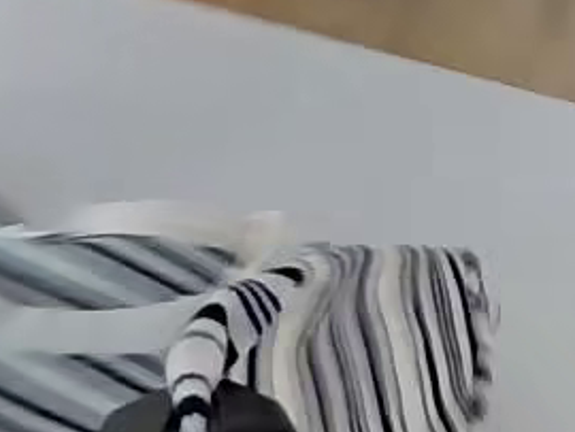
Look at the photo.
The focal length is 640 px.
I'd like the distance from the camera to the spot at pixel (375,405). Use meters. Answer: 0.152
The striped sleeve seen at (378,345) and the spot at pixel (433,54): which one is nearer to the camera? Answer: striped sleeve seen at (378,345)
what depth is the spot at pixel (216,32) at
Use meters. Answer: 0.361
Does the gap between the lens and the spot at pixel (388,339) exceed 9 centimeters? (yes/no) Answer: yes
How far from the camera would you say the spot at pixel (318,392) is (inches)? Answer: 5.6
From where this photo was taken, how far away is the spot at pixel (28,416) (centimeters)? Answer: 14.3
